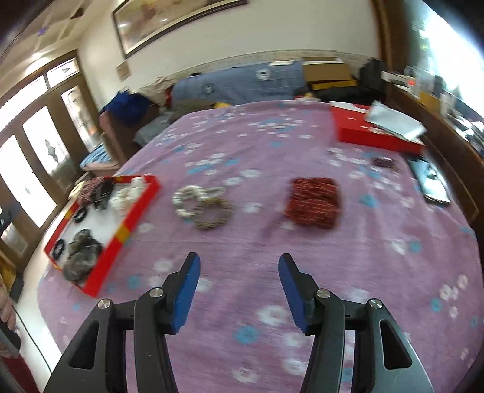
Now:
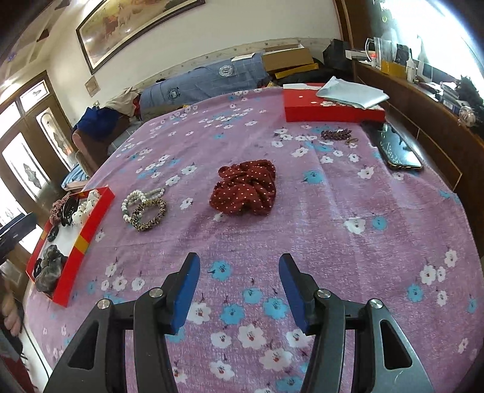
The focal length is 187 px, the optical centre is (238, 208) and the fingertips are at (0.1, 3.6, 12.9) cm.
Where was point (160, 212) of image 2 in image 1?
[224, 212]
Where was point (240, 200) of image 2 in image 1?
[313, 213]
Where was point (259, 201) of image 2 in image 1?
[330, 216]
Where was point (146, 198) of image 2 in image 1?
[207, 195]
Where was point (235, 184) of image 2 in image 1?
[309, 198]
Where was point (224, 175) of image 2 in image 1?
[297, 187]
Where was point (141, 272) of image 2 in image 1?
[205, 272]
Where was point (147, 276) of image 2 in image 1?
[213, 277]
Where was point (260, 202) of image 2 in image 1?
[332, 218]
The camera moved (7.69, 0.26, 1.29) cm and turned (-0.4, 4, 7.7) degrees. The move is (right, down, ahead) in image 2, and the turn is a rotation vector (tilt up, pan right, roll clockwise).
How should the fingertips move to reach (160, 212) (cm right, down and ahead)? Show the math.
Match in image 1: (224, 212)
Lens distortion: too large to triangulate
Depth ~ 25.8 cm
Right of the camera ~ -11.6 cm
Down from the camera ~ 0.5 cm
Offset = (right, down, depth) - fingertips = (-11.6, 0.5, 25.8) - (0.1, 3.6, 12.9) = (-11.7, -3.1, 12.9) cm
If I closed now, would that point be between the fingertips? no
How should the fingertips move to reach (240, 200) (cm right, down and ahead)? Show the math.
Match in image 1: (313, 213)
Lens distortion: too large to triangulate
Depth ~ 20.5 cm
Right of the camera = (x - centre x) * depth / focal length = (240 - 238) * 20.5 / 187 = 0.2 cm
Down from the camera = (y - centre y) * depth / focal length = (200 - 208) * 20.5 / 187 = -0.9 cm
Offset = (right, down, depth) - fingertips = (0.2, -0.9, 20.5) - (0.1, 3.6, 12.9) = (0.1, -4.5, 7.6) cm
If I closed now, would that point be between the fingertips? no
